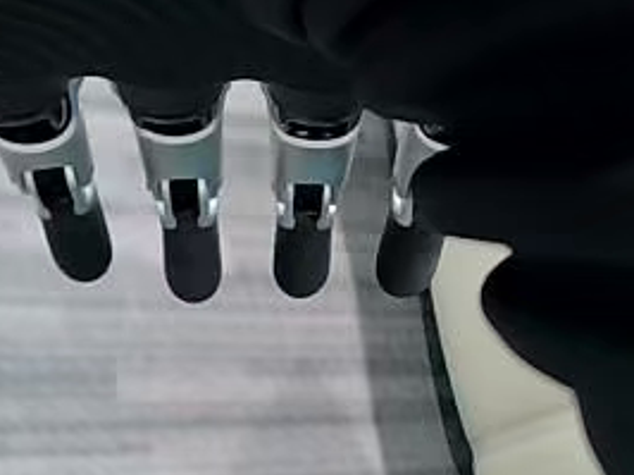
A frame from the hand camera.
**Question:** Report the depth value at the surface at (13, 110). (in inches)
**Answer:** I'd say 4.9 inches.

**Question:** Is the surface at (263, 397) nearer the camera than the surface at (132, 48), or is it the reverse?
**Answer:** The surface at (132, 48) sits closer.

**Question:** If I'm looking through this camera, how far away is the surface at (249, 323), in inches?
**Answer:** The depth is 25.9 inches.

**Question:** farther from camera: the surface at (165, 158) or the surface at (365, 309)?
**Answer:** It's the surface at (365, 309).

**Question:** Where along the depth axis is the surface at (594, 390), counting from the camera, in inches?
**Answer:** Estimated at 2.6 inches.

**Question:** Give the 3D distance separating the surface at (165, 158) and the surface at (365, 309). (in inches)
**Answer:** Around 21.6 inches.

